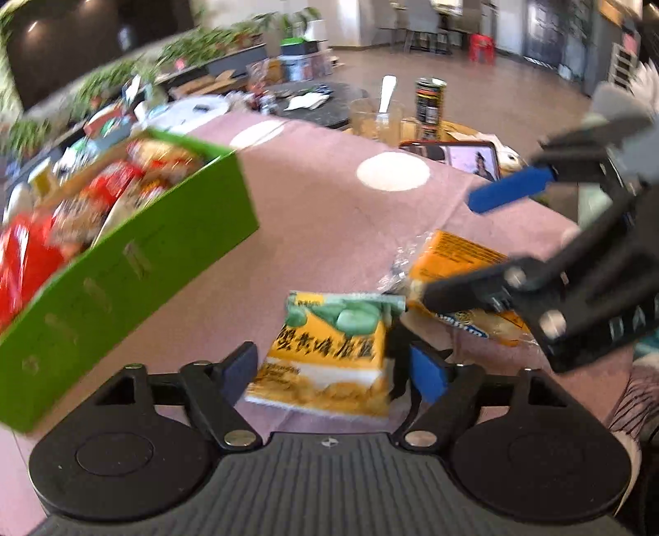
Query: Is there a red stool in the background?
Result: Yes, there is.
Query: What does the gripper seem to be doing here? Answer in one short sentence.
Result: It seems to be picking up or placing a small snack packet on the table.
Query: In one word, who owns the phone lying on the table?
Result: Unknown
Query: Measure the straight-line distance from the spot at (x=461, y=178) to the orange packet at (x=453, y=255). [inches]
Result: About 5.7 inches
